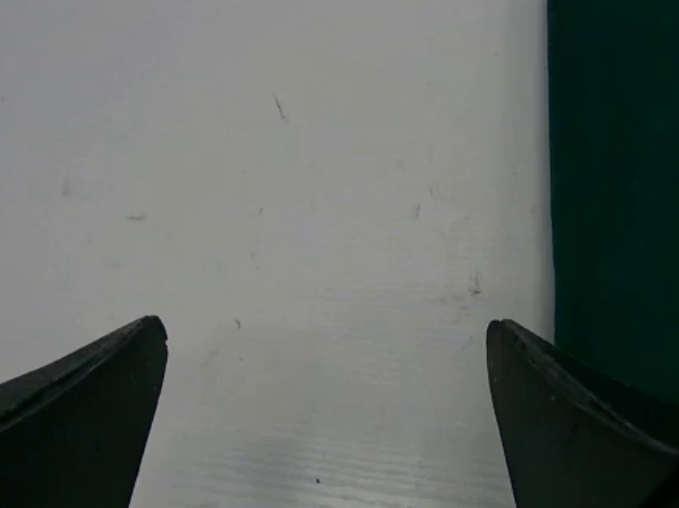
straight-line distance the surface at [233, 259] to the surface at [405, 6]	18.1cm
the surface at [233, 259] distance from lens	26.3cm
depth to the surface at [138, 206]	28.3cm
camera-to-surface at [355, 446] distance	21.8cm
range to the surface at [405, 6]	34.1cm
the surface at [286, 31] depth value	33.7cm
